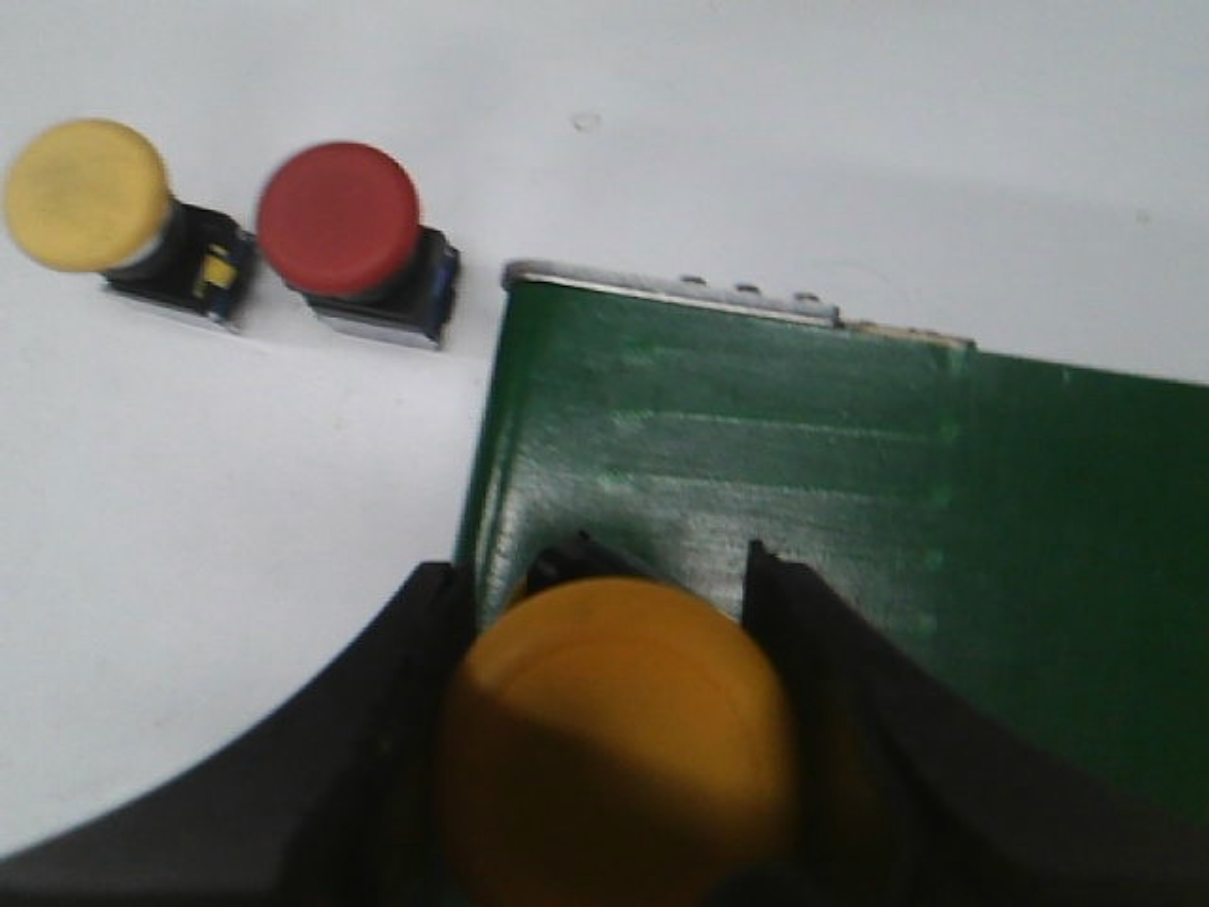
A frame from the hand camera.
Q: To swap the places of the red button at (337,222) and the yellow button at (85,193), which way in the image must the yellow button at (85,193) move, right or left?
Options: right | left
A: right
Q: For someone standing across from the camera and looking straight back at it, is the yellow button at (85,193) to the right or left of the red button at (337,222)?
Options: right | left
A: right
